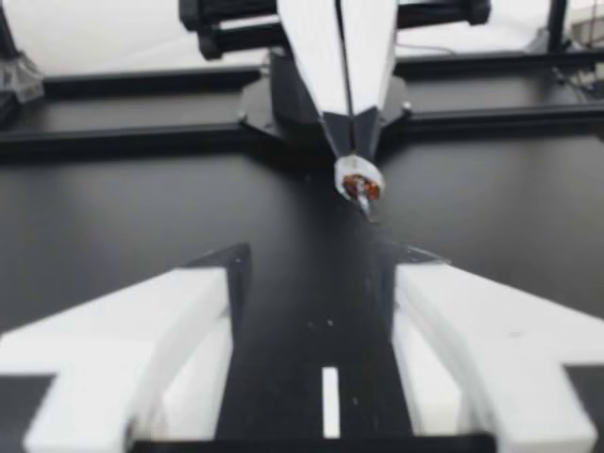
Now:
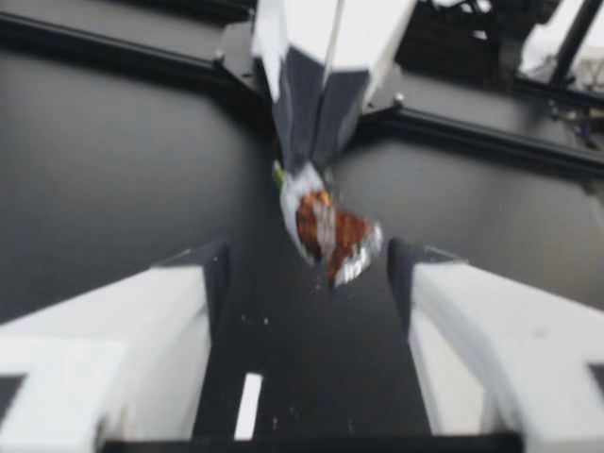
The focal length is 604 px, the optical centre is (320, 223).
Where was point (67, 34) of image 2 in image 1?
[113, 135]
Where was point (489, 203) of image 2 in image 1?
[511, 175]
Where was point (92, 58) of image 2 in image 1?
[138, 148]
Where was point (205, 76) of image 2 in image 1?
[233, 137]
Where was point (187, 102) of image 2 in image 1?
[224, 162]
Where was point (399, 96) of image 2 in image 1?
[406, 104]
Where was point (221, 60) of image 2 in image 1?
[244, 120]
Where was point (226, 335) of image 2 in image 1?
[299, 343]
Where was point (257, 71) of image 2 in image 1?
[276, 119]
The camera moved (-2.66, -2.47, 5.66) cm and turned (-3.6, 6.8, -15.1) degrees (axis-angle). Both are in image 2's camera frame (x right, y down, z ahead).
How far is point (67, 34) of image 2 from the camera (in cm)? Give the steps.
Same point in image 1: (113, 135)
Lens distortion: small
Without the rotation = (113, 135) rotated by (3.6, -6.8, 15.1) degrees = (64, 27)
Shift in y = 27 - 34 = -7 px, too small to triangulate
Depth by eye: about 59.5 cm
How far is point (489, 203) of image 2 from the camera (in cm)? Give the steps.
Same point in image 1: (511, 175)
Lens distortion: small
Without the rotation = (511, 175) rotated by (3.6, -6.8, 15.1) degrees = (447, 180)
Shift in x = 447 - 489 = -42 px
Pixels from centre = 447 - 320 = 127 px
Depth = (focal length * move right - pixels from centre * move ahead) / shift = (604 * (-2.66) - 127 * 5.66) / (-42) = (-1606.64 - 718.82) / (-42) = -2325.46 / (-42) = 55.4 cm
